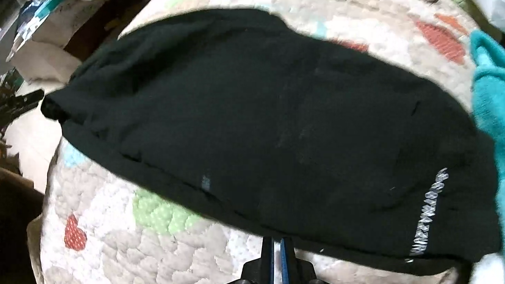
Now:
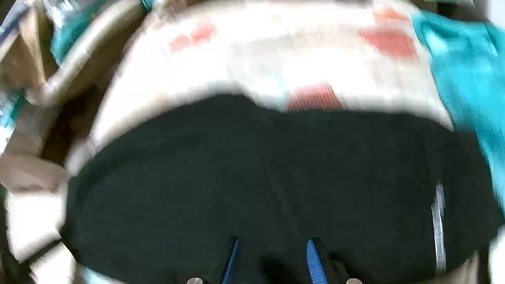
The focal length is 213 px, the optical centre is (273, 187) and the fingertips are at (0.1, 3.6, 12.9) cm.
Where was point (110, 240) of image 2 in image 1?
[104, 116]
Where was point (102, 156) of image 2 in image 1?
[126, 39]
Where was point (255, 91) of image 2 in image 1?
[294, 26]
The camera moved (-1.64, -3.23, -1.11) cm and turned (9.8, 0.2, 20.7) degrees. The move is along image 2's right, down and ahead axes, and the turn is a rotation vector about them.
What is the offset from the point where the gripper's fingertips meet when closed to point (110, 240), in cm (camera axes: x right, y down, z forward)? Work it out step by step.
Same point in image 1: (104, 116)
Lens distortion: too large to triangulate
Depth ≈ 16.6 cm
Right of the camera ≈ -16.7 cm
Down from the camera ≈ 5.5 cm
Offset = (right, down, depth) - fingertips = (-16.7, 5.5, 16.6) - (0.1, 3.6, 12.9) = (-16.8, 1.9, 3.7) cm
If I closed now, would that point be between the fingertips? no
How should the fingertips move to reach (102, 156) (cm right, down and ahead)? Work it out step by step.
Same point in image 1: (126, 39)
Lens distortion: too large to triangulate
Depth ≈ 19.7 cm
Right of the camera ≈ -21.1 cm
Down from the camera ≈ -3.7 cm
Offset = (right, down, depth) - fingertips = (-21.1, -3.7, 19.7) - (0.1, 3.6, 12.9) = (-21.2, -7.3, 6.8) cm
If I closed now, would that point be between the fingertips? no
